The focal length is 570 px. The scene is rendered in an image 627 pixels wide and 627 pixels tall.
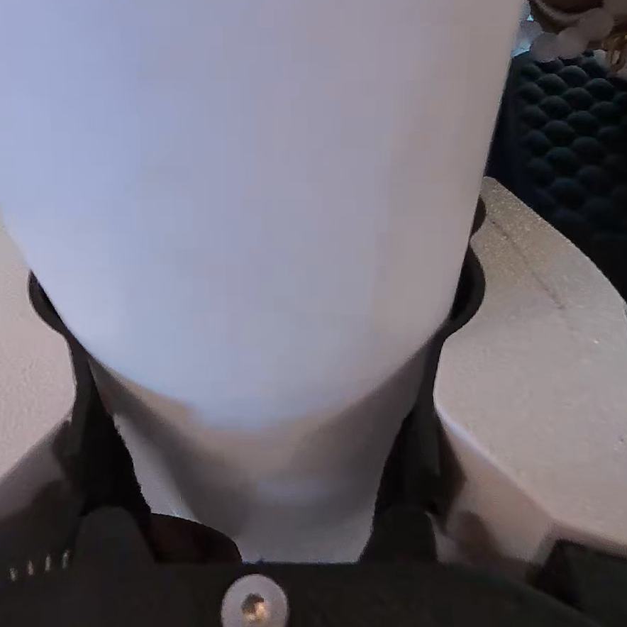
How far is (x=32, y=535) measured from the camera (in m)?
0.069

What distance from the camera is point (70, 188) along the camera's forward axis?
0.174ft

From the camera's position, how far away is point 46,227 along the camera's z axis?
0.196 feet

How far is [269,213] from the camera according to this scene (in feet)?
0.181

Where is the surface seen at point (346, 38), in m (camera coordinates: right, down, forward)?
(0.002, -0.022, 0.043)

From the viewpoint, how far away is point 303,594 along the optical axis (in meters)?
0.056

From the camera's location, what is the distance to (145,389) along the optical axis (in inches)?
3.26

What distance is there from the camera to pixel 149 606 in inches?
2.11

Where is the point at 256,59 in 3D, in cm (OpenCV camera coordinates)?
(-0.5, -2.1, 4.3)

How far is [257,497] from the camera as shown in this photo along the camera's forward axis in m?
0.103

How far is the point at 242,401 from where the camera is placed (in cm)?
8.1
